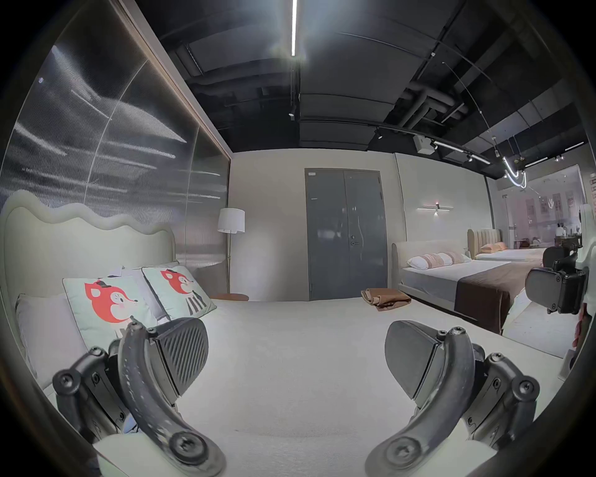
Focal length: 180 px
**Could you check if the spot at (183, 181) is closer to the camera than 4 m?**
Yes.

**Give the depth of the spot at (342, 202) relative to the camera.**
Roughly 3.01 m.

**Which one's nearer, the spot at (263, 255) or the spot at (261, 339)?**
The spot at (261, 339).

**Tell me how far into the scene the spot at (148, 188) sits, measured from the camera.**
Roughly 1.08 m.

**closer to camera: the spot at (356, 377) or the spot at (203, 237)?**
The spot at (356, 377).

